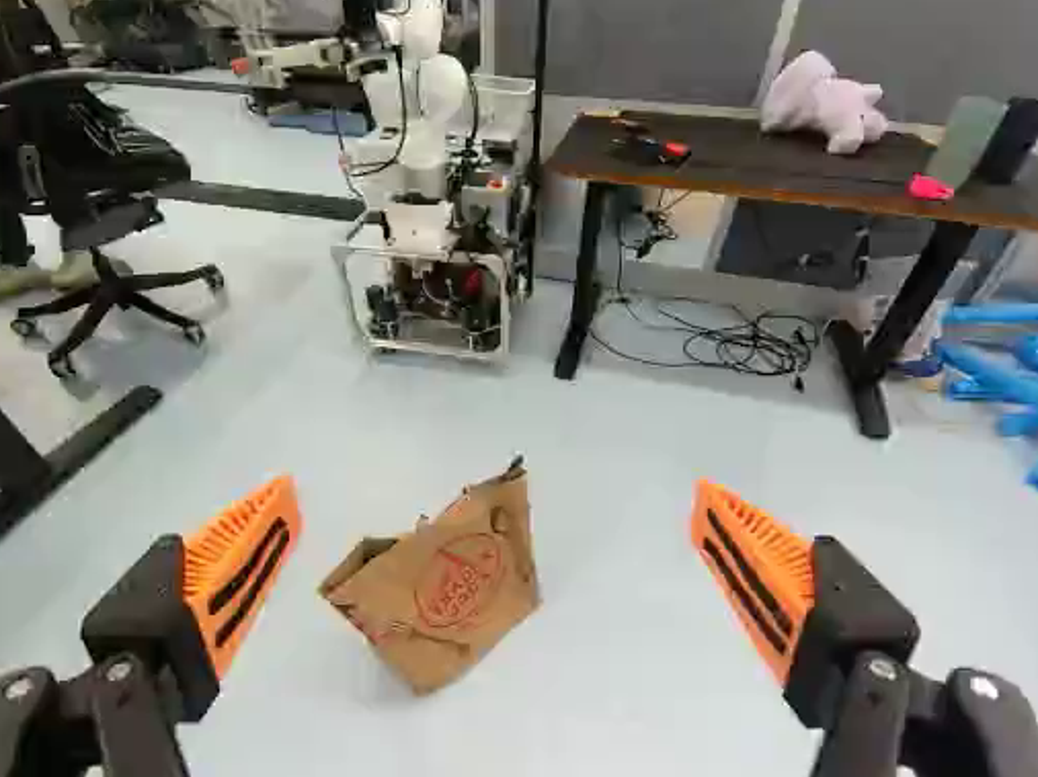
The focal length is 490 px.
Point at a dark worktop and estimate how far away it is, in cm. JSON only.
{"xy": [757, 167], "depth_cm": 115.4}
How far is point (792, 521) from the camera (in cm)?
116.6
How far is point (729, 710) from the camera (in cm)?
86.8
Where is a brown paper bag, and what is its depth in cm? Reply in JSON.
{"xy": [460, 597], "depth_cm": 85.6}
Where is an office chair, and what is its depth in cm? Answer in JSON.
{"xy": [111, 226], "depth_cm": 136.1}
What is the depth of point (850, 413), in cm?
143.8
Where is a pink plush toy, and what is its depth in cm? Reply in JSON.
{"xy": [819, 105], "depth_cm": 122.4}
